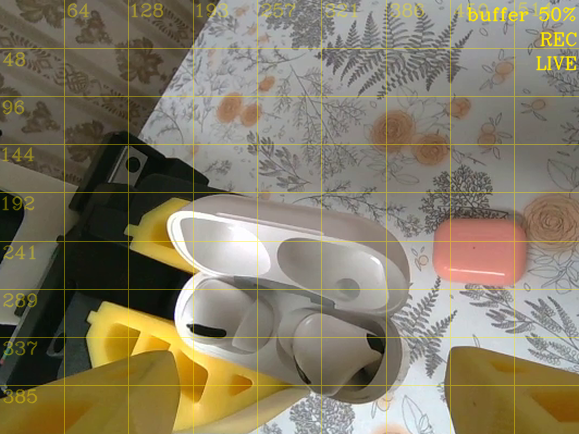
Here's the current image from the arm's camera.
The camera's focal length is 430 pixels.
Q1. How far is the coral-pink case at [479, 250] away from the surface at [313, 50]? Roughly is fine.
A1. In the real scene, the coral-pink case at [479, 250] and the surface at [313, 50] are separated by 28 centimetres, point to point.

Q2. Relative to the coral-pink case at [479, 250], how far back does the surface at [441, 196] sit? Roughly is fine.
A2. The range offset of the surface at [441, 196] beyond the coral-pink case at [479, 250] is 5 centimetres.

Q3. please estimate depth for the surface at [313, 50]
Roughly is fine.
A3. The distance between the lens and the surface at [313, 50] is 45 centimetres.

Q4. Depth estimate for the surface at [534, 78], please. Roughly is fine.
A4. Seen from the camera, the surface at [534, 78] lies at a depth of 30 centimetres.

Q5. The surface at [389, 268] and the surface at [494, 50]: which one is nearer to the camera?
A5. Comparing the surface at [389, 268] with the surface at [494, 50], the nearer to the camera is the surface at [389, 268].

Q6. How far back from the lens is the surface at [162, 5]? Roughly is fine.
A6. The surface at [162, 5] sits 61 centimetres from the camera.

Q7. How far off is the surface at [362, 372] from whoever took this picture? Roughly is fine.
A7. By my estimate, the surface at [362, 372] is 10 centimetres from the camera.

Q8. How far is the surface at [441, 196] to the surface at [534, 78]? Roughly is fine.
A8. The vector from the surface at [441, 196] to the surface at [534, 78] has a length of 11 centimetres.

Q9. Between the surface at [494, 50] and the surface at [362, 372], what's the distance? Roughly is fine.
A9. The distance from the surface at [494, 50] to the surface at [362, 372] is 32 centimetres.

